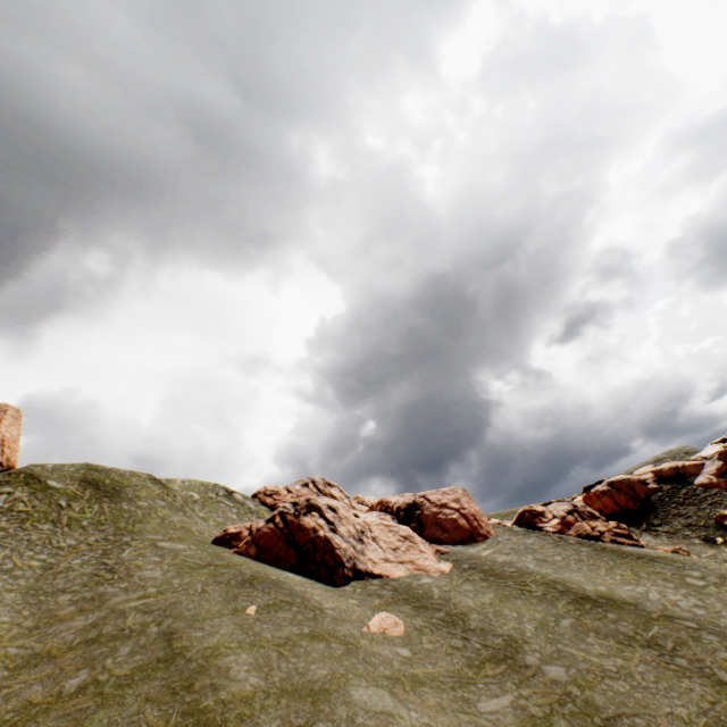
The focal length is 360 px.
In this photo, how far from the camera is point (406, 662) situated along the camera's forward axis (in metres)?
16.2

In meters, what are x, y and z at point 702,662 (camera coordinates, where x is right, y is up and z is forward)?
(14.60, -12.89, 15.66)

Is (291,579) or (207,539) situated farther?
(207,539)

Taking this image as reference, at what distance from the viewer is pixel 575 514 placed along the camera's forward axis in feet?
132

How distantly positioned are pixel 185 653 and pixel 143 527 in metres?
19.3

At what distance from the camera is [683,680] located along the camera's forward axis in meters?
14.8

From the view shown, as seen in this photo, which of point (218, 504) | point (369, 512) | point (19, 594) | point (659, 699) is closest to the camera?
point (659, 699)

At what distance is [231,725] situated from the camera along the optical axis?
1130 cm

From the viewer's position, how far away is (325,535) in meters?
28.2

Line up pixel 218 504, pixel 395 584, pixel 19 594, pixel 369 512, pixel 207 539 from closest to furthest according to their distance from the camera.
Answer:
pixel 19 594 → pixel 395 584 → pixel 207 539 → pixel 369 512 → pixel 218 504

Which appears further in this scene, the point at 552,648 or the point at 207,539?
the point at 207,539

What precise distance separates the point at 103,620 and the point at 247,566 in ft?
27.3

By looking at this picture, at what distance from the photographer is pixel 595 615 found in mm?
19797

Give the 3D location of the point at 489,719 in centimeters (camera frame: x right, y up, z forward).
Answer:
(463, -1314, 1341)

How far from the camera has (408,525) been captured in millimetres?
35500

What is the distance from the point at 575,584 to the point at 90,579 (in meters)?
29.7

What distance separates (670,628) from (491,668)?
9614 millimetres

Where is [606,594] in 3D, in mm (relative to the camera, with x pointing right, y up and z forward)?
(14470, -13792, 21688)

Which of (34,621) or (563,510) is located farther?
(563,510)

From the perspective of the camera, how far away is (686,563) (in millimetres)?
26281

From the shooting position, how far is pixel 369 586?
24672mm

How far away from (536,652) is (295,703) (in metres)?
11.5

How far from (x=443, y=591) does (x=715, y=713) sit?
12931 mm
